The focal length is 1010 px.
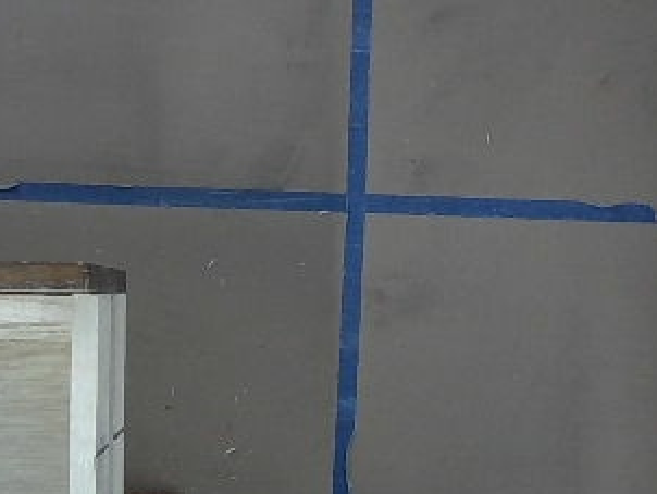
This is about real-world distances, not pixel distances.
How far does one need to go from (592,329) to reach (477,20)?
169mm

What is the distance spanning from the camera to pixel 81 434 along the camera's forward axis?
0.342 metres

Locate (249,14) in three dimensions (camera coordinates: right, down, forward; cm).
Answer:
(-4.0, -11.8, 51.8)

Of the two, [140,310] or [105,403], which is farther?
[140,310]

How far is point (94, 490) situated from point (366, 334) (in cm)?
21.0

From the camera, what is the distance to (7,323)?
1.137ft

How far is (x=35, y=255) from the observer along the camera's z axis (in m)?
0.513

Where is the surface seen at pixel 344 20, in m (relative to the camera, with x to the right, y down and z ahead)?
(0.008, -0.114, 0.520)

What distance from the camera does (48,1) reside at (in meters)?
0.512

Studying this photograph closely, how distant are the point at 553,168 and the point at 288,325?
0.517 feet

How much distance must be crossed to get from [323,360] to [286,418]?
3.6 cm

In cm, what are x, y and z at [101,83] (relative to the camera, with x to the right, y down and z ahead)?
(-11.6, -8.3, 51.4)

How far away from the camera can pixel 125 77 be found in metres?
0.514

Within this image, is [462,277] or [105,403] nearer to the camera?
[105,403]

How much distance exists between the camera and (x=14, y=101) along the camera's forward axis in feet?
1.678

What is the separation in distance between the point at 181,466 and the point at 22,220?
0.495 ft

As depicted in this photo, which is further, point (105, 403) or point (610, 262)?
point (610, 262)

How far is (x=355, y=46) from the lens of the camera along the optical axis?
0.521 meters

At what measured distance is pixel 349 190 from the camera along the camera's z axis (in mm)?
521

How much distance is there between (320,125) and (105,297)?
0.193 m

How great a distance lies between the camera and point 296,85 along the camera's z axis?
0.519 meters
